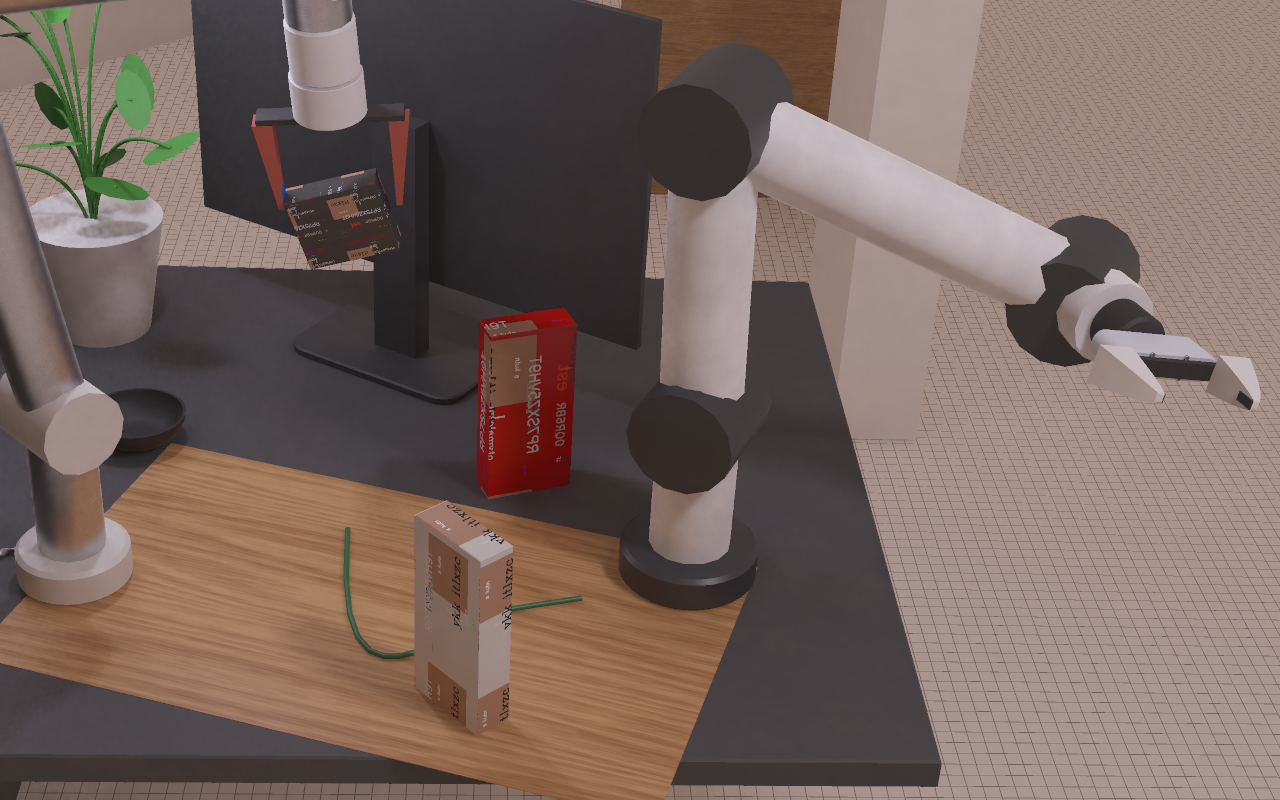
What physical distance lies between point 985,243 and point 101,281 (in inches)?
37.77

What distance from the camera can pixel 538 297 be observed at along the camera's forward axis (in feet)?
6.61

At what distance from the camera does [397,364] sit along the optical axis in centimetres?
209.1

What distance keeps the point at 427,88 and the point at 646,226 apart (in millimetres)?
273

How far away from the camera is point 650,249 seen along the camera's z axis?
12.844 ft

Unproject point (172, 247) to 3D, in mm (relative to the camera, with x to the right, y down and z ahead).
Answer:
(-921, -300, 3801)

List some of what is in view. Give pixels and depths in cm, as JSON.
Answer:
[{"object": "monitor", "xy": [479, 168], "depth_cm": 197.9}]

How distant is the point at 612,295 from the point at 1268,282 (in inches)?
93.90

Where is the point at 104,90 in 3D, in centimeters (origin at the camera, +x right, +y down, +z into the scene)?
(-123.5, -71.4, 445.1)

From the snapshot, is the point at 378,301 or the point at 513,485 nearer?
the point at 513,485

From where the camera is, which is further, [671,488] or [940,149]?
[940,149]

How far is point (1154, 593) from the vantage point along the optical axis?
9.836 ft

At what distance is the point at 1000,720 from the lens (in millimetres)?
2716

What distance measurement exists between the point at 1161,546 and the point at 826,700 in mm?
1597

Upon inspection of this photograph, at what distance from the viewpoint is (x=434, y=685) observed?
63.84 inches

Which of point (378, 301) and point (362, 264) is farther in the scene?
point (362, 264)

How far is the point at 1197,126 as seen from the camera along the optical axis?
4.65 m

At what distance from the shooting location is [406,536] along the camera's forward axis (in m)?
1.83
